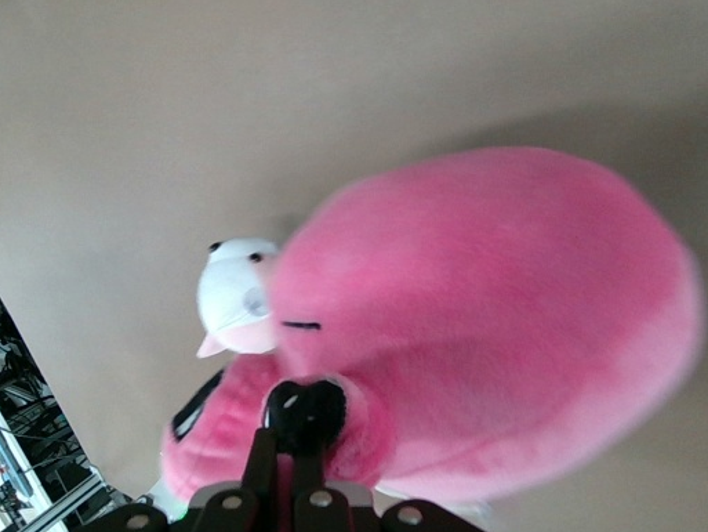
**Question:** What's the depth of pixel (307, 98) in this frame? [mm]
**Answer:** Roughly 528 mm

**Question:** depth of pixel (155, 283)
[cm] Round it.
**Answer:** Roughly 87 cm

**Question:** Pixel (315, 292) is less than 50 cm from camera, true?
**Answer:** Yes

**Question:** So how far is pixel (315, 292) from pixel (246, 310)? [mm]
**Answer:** Roughly 206 mm

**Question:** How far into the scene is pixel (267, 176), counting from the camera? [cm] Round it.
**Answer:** Roughly 61 cm

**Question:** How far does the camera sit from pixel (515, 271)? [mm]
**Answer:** Roughly 268 mm

